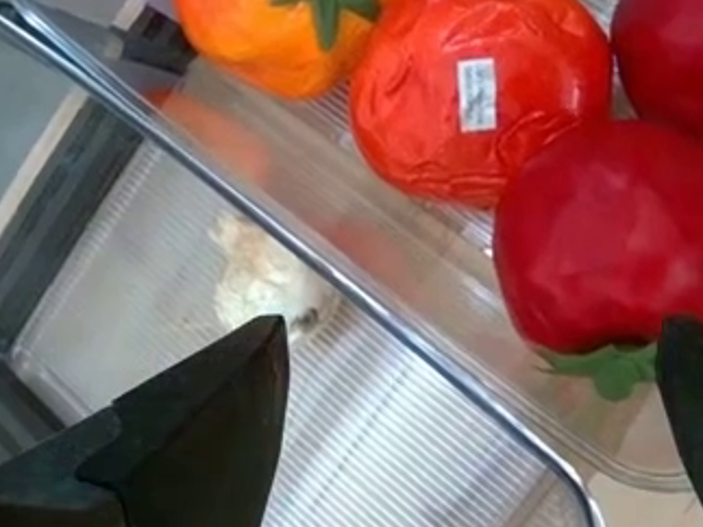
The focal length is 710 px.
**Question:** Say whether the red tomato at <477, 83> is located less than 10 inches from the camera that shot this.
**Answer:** Yep

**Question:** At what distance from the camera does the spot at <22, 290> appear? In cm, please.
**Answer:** 32 centimeters

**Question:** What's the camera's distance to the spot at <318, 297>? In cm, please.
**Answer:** 25 centimeters

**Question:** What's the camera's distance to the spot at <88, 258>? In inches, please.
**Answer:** 12 inches

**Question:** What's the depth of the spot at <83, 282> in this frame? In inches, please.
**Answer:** 12 inches

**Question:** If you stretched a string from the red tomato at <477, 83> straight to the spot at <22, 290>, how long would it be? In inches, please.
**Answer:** 9 inches

